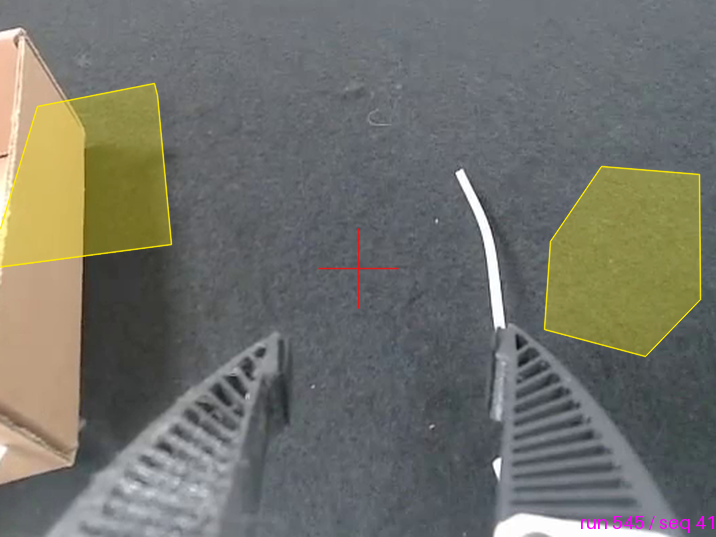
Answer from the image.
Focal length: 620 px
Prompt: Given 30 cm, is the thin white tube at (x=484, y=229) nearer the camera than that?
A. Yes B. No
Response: A.

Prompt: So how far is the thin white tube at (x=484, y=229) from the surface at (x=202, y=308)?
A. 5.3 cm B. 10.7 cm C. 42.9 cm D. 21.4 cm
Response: B.

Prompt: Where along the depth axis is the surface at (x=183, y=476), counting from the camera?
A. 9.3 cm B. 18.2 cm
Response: A.

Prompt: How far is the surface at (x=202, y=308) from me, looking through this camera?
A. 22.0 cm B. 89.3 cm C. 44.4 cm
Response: A.

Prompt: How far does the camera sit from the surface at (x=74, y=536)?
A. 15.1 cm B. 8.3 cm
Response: B.

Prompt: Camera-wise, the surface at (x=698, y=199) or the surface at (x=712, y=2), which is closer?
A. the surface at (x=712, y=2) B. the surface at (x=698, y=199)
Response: B.

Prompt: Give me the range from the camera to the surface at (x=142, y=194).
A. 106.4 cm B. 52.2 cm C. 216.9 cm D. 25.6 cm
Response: D.

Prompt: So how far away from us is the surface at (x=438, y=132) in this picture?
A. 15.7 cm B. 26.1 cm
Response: B.

